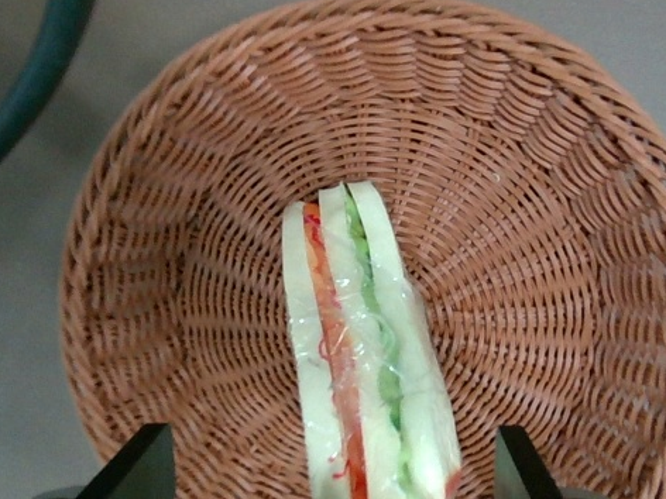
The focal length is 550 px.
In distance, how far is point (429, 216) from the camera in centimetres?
26.7

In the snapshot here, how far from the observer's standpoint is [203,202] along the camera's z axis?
292mm

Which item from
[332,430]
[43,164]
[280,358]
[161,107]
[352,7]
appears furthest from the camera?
[43,164]

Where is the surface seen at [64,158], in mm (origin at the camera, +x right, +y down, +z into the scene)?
(-148, -50, 316)

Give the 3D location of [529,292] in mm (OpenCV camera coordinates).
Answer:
(96, 21, 259)

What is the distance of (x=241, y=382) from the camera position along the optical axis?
0.977 feet

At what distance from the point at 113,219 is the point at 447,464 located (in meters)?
0.183

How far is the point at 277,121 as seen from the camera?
27.5cm

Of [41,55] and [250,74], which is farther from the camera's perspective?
[41,55]

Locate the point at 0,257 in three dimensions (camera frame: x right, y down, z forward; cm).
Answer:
(-19.2, 0.5, 33.2)

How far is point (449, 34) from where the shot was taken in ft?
0.713

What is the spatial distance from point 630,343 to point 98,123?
295 millimetres

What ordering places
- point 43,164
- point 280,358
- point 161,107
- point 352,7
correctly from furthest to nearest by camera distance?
point 43,164, point 280,358, point 161,107, point 352,7

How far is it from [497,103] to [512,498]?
0.176 metres

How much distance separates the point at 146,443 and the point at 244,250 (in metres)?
0.158

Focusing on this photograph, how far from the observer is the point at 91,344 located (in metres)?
0.270

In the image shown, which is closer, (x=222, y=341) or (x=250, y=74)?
(x=250, y=74)

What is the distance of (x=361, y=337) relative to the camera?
0.682 feet

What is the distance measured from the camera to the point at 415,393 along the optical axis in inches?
7.72

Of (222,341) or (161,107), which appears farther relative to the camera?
(222,341)

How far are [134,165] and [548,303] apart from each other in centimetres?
20.4

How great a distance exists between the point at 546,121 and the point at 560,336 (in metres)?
0.104

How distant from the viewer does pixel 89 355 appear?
270 mm
